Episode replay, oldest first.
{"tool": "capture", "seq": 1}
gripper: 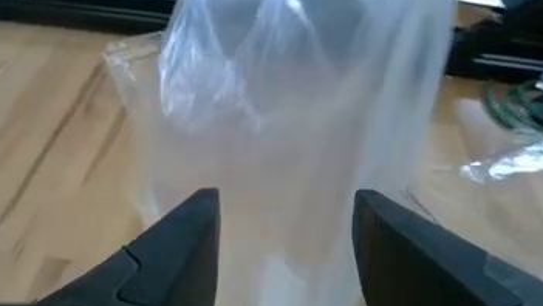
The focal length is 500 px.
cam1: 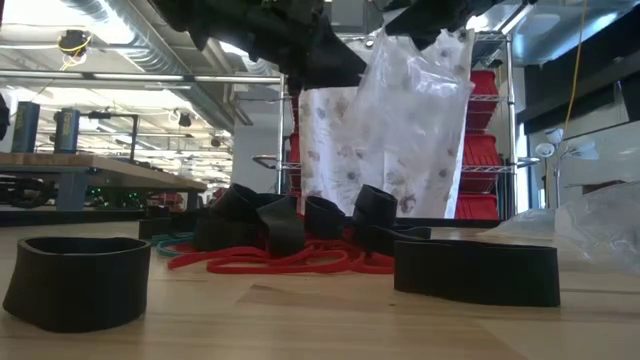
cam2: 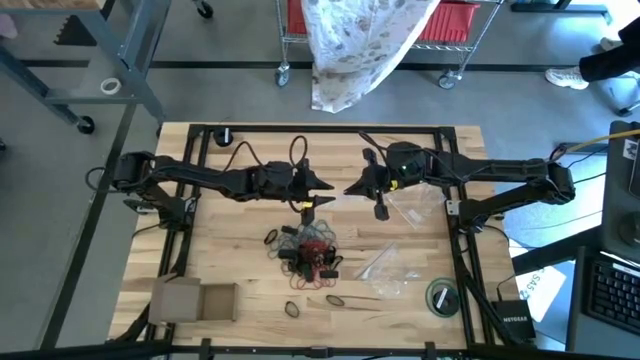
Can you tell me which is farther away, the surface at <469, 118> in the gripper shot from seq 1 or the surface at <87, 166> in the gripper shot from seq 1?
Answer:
surface at <469, 118> in the gripper shot from seq 1
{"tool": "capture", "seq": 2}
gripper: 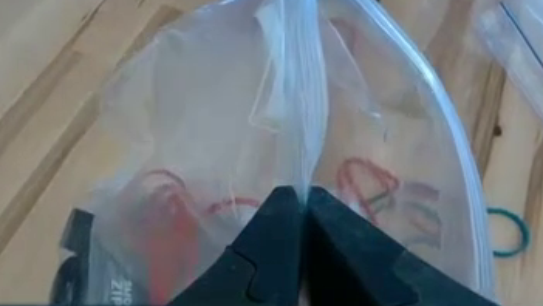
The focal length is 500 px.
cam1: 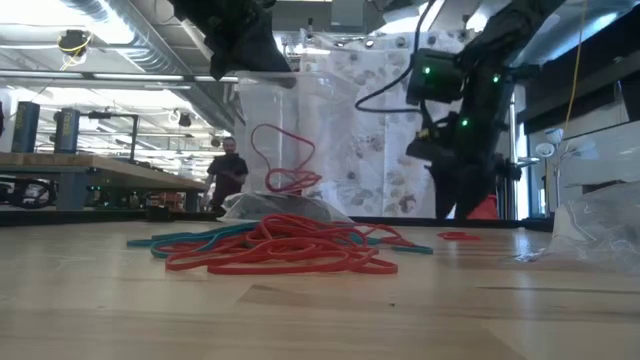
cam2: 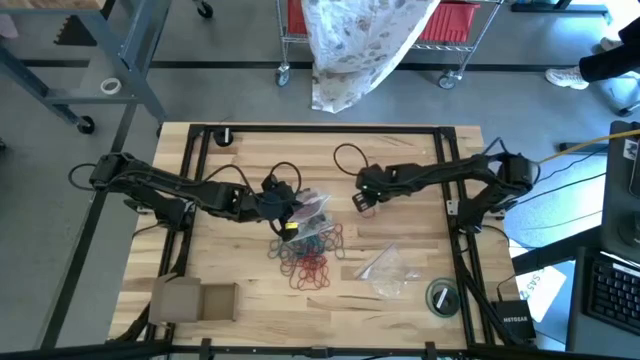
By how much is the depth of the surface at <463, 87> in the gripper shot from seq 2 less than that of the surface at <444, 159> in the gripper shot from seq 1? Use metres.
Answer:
0.080
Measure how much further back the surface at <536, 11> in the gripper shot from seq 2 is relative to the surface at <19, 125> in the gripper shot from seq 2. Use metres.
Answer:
0.078
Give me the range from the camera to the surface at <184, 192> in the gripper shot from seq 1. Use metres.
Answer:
0.377
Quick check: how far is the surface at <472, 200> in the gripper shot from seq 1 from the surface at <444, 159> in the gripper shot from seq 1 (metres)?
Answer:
0.047
